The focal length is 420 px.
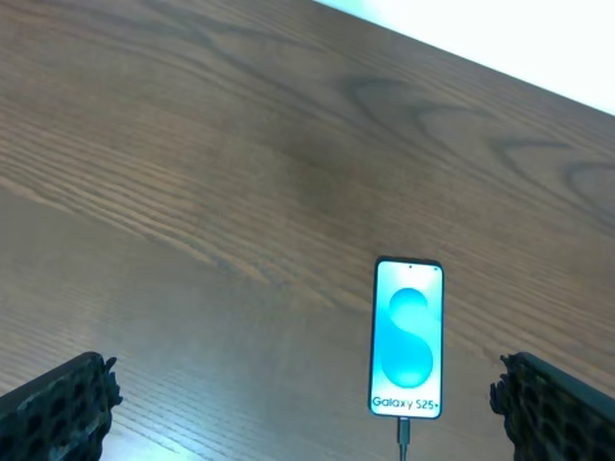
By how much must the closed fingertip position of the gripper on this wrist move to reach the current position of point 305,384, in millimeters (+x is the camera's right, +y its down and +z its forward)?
(0, 122, 325)

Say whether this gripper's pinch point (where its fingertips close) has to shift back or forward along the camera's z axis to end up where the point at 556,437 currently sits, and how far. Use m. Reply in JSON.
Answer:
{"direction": "back", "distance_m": 0.021}

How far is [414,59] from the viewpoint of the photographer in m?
0.518

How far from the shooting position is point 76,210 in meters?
0.431

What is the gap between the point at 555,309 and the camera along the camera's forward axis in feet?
1.537

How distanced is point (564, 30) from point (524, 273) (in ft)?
0.883

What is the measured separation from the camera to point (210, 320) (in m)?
0.423

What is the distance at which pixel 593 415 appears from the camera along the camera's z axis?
0.067m

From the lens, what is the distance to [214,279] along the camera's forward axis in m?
0.432

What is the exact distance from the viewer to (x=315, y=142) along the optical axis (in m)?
0.479

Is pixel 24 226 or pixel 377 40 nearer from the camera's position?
pixel 24 226

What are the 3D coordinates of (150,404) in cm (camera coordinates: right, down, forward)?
(-15.3, 16.9, 40.0)

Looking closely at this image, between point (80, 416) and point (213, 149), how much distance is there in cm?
40.3

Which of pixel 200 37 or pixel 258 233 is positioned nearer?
pixel 258 233

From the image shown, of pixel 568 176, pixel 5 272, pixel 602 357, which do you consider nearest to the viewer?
pixel 5 272

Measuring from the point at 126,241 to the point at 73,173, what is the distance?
95 mm

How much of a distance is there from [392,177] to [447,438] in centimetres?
28.4

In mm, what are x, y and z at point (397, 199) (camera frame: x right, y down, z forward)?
(102, -36, 475)

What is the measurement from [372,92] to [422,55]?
3.42 inches

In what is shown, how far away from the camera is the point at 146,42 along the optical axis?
1.582ft

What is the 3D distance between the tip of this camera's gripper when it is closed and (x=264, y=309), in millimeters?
343

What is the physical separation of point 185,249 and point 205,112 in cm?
15.9

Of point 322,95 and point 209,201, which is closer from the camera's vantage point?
point 209,201

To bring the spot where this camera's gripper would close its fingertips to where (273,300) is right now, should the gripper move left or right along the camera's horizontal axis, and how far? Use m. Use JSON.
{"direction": "left", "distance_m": 0.034}

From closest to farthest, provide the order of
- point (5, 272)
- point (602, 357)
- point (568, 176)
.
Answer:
point (5, 272) < point (602, 357) < point (568, 176)

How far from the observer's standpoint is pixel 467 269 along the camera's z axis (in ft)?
1.529

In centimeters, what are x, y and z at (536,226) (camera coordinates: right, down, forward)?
(26.8, -0.5, 48.8)
